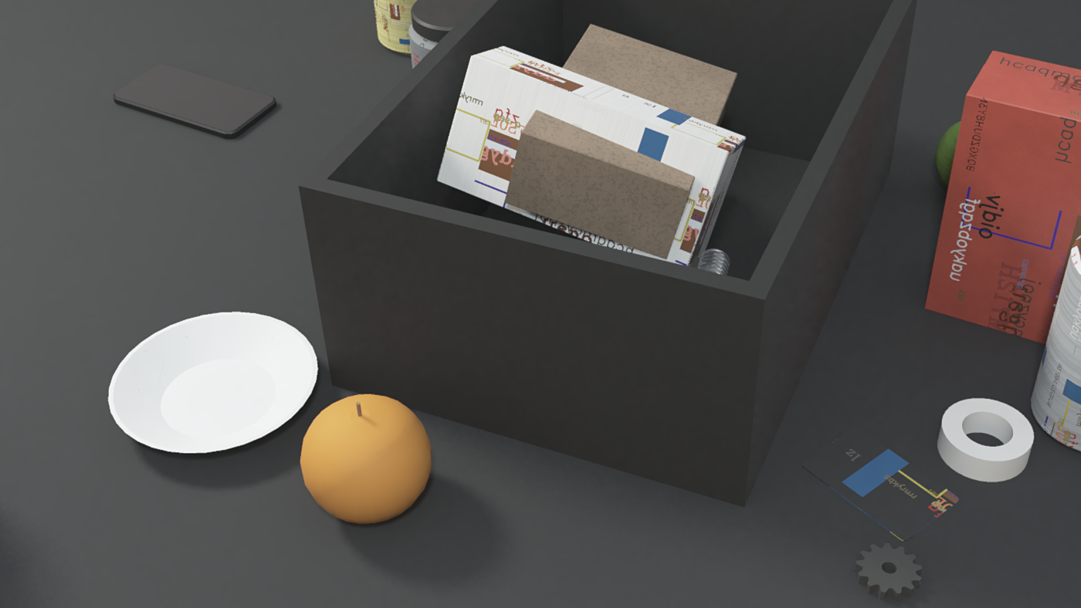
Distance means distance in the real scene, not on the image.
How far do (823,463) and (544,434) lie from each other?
0.597 ft

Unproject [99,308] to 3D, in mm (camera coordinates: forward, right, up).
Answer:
(1052, -332, -3)

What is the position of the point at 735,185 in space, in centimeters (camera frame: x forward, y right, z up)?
(114.6, 16.0, 9.7)

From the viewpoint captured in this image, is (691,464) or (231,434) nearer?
(691,464)

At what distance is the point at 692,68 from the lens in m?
1.013

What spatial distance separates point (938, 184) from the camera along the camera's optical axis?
1144 millimetres

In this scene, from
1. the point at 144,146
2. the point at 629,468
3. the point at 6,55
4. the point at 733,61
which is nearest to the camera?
the point at 629,468

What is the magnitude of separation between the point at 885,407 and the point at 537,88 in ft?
1.043

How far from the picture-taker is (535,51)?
1145mm

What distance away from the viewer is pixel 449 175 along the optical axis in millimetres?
957

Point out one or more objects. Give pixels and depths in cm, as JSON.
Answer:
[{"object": "box", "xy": [1011, 198], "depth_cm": 93.5}, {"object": "plate", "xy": [212, 382], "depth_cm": 97.9}]

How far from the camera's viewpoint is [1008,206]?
0.940m

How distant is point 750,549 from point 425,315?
251mm

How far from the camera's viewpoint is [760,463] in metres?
0.899

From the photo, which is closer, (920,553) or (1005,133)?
(920,553)

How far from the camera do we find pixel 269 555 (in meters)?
0.862

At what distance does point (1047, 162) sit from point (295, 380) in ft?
1.712

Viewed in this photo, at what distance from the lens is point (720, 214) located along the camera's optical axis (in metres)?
1.116
